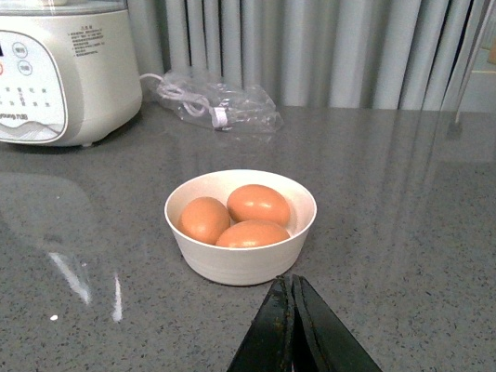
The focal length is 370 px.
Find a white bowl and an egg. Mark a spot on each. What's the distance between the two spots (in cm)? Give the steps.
White bowl: pixel (223, 264), depth ≈ 25.6 cm
Egg: pixel (247, 233), depth ≈ 26.4 cm
Offset in the image plane ≈ 2.6 cm
Depth offset = 26.4 − 25.6 = 0.8 cm
Total distance = √(offset in the image plane² + depth offset²) = √(2.6² + 0.8²) = 2.7 cm
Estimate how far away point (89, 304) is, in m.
0.264
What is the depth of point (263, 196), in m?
0.314
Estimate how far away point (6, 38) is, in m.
0.405
